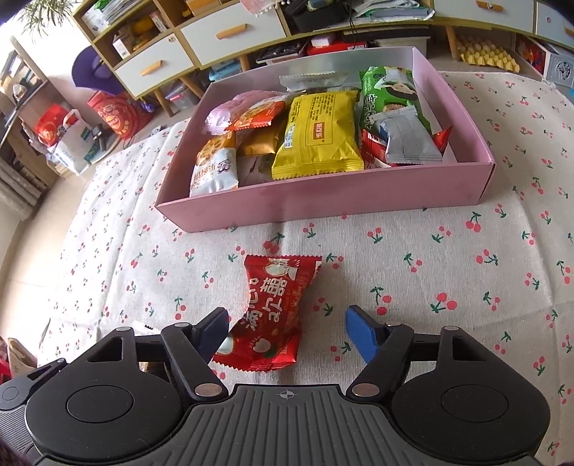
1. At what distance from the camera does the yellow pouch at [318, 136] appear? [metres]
About 0.166m
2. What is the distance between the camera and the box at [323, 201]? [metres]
About 0.178m
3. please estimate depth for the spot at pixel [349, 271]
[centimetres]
About 17.3cm
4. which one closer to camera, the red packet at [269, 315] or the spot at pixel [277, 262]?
The red packet at [269, 315]
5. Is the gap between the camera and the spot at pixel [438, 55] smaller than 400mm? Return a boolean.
False
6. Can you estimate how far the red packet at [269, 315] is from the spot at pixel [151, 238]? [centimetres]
About 16.7cm
